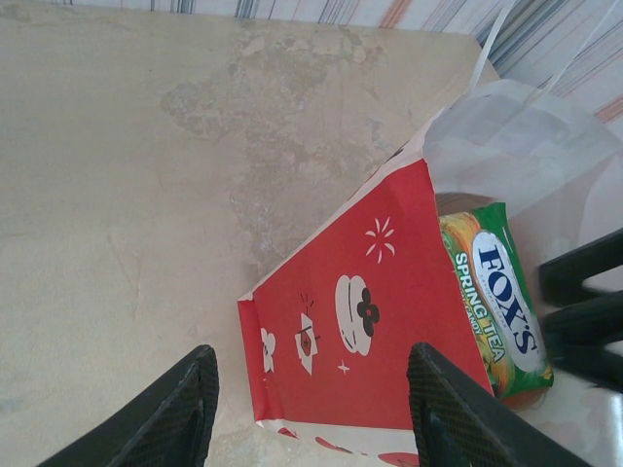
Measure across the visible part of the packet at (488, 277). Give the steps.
Actual size ≈ 12.3 cm
Opposite edges: (470, 211), (522, 392)
Size in pixels = √((522 − 470)² + (392 − 211)²) = 188 px
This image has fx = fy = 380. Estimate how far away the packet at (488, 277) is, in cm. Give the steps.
Distance = focal length × actual size / size in pixels = 380 × 12.3 / 188 = 24.9 cm
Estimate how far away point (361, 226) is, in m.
0.19
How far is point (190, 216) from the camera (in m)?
0.38
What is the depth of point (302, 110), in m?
0.50
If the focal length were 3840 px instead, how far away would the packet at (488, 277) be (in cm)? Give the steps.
Distance = focal length × actual size / size in pixels = 3840 × 12.3 / 188 = 251.2 cm
